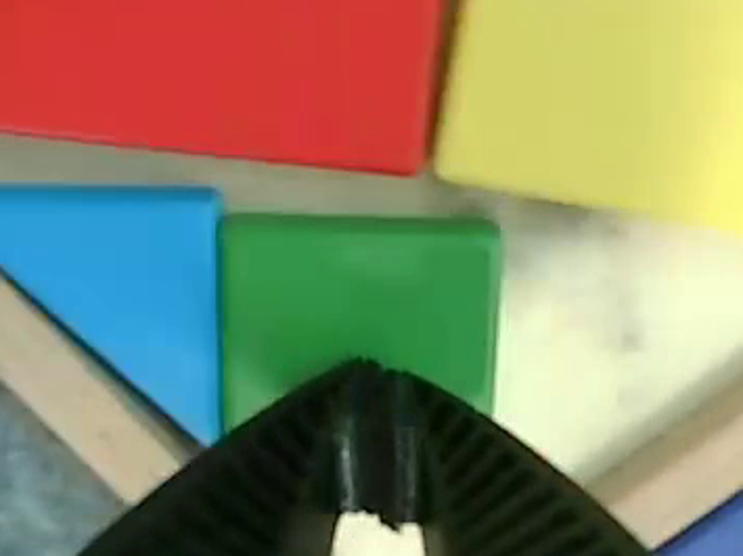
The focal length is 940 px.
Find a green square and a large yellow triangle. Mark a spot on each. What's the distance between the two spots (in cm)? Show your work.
Green square: pixel (321, 291), depth ≈ 11.6 cm
Large yellow triangle: pixel (647, 67), depth ≈ 11.2 cm
Difference in the image plane ≈ 4.8 cm
Depth difference = 11.6 - 11.2 = 0.4 cm
Total distance = sqrt(difference in the image plane^2 + depth difference^2) = sqrt(4.8^2 + 0.4^2) = 4.8 cm
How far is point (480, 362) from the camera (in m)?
0.121
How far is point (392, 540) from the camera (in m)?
0.135
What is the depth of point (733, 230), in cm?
11.8
